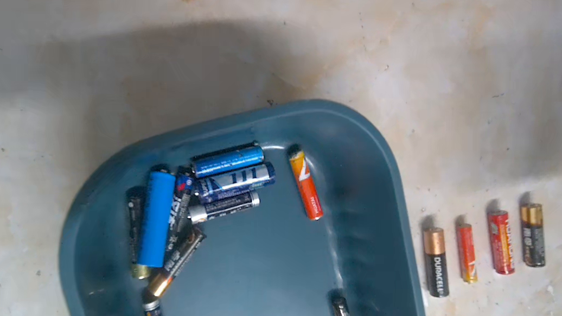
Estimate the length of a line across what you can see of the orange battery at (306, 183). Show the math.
Actual size: about 4.8 cm
Opposite edges: (293, 145), (318, 219)
Apparent size = sqrt((318 - 293)^2 + (219 - 145)^2) = 78 px
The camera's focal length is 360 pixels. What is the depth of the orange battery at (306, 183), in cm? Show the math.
Depth = focal length * actual size / apparent size = 360 * 4.8 / 78 = 22.2 cm
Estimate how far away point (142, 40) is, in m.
0.206
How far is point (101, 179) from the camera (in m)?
0.150
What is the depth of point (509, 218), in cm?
30.5
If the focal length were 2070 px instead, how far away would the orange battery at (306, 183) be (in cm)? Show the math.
Depth = focal length * actual size / apparent size = 2070 * 4.8 / 78 = 127.4 cm
